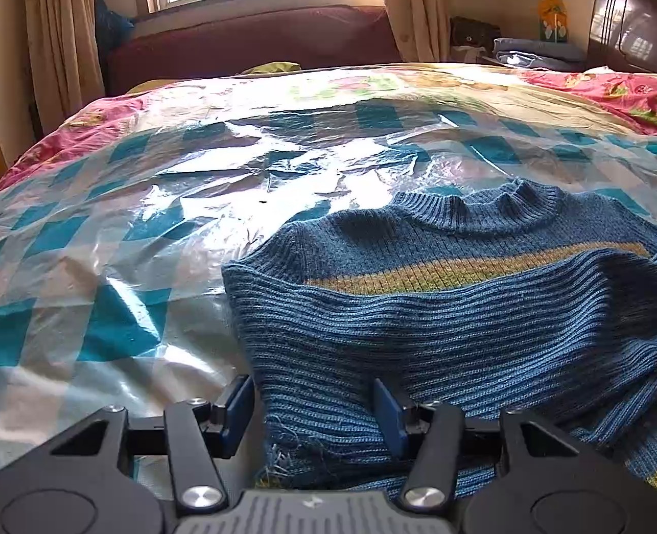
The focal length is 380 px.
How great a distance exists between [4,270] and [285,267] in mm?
264

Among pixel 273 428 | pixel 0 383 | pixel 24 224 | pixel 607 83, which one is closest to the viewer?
pixel 273 428

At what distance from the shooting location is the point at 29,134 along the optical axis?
165.2 cm

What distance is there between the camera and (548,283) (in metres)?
0.18

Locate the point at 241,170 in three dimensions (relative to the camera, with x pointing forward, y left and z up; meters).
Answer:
(0.364, 0.085, 0.096)

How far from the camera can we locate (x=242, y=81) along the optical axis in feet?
2.97

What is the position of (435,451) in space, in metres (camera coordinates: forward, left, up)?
(0.073, -0.024, -0.040)

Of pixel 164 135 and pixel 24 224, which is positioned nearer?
pixel 24 224

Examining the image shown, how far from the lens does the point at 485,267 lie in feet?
0.72

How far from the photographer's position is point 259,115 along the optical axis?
469mm

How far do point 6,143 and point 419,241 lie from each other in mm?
2309

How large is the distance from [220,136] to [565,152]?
1.392ft

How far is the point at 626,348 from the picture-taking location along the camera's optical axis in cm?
14.9

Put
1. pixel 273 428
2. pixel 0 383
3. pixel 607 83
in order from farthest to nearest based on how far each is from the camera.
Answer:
1. pixel 607 83
2. pixel 0 383
3. pixel 273 428

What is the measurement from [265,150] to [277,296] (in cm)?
26.4

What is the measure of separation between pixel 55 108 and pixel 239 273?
2286 mm

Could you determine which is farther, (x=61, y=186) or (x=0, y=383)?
(x=61, y=186)

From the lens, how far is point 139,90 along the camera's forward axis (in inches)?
62.88

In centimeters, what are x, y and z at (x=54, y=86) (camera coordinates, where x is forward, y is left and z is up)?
(157.2, 153.5, 107.2)

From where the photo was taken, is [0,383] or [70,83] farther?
[70,83]

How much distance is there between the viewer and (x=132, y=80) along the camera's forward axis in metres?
1.80

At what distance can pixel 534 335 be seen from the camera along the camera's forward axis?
16.2 centimetres

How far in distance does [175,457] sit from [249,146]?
1.274 ft
